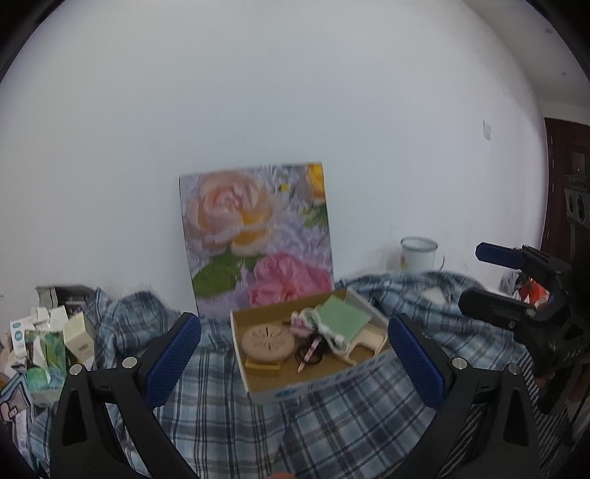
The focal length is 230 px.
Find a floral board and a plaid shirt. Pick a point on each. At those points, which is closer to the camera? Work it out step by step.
Floral board: pixel (257, 231), depth ≈ 43.9 cm
Plaid shirt: pixel (357, 428), depth ≈ 20.3 cm
Comparison: 20.3 < 43.9
Closer to the camera: plaid shirt
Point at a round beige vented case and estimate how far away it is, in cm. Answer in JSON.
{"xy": [267, 343], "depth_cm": 31.4}
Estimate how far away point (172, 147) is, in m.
0.376
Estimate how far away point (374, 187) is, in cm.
55.7
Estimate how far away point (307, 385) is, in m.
0.249
